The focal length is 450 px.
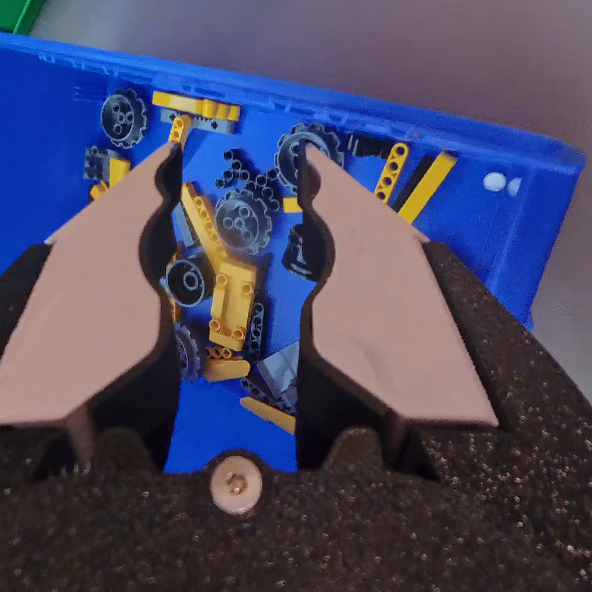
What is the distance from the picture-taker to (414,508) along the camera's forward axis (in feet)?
0.191

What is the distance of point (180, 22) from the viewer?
0.248 metres

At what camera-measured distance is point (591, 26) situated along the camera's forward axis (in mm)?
180

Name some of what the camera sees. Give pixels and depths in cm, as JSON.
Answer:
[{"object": "blue plastic bin", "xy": [539, 248], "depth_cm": 17.1}]

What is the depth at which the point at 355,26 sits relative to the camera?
0.213 meters

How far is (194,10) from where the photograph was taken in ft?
0.795

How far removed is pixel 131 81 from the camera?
25.7 cm

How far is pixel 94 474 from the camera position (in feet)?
0.185

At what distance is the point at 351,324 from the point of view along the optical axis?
8.1cm
